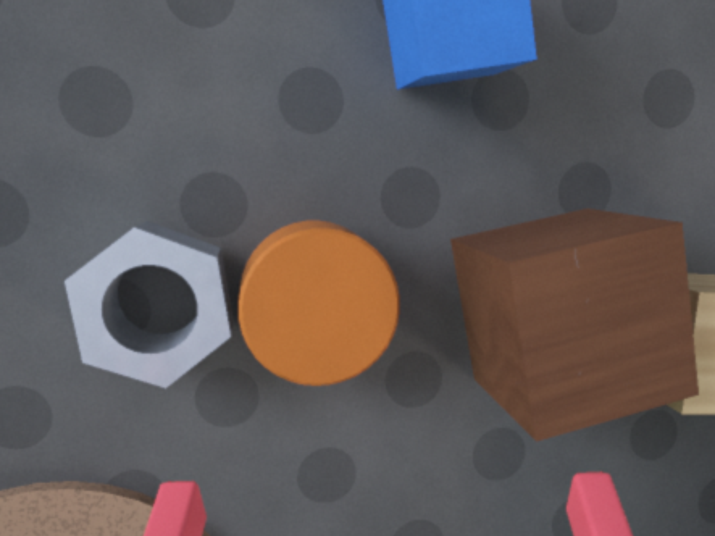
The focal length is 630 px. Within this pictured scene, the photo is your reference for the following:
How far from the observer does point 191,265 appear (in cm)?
14.3

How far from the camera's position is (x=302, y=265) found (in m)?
0.143

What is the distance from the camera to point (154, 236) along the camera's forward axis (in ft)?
0.463

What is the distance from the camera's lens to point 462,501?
7.21 inches

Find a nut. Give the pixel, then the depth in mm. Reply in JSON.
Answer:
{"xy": [133, 343], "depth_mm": 149}

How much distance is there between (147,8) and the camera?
5.86 inches

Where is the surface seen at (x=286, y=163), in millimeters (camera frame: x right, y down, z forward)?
(-18, -26, 160)

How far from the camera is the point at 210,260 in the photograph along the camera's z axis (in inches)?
5.66

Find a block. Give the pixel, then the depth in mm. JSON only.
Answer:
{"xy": [578, 317], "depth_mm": 134}

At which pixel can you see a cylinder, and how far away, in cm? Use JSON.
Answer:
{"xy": [317, 304], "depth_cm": 14.5}

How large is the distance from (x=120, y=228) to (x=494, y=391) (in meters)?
0.101

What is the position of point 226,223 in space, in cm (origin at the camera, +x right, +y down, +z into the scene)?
(-3.2, -1.1, 16.0)

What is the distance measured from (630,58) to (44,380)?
173 millimetres

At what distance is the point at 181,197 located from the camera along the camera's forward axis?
15.7 cm

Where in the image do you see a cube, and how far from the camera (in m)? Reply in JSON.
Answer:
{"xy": [459, 10], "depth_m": 0.134}

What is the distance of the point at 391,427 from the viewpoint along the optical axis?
0.577 ft
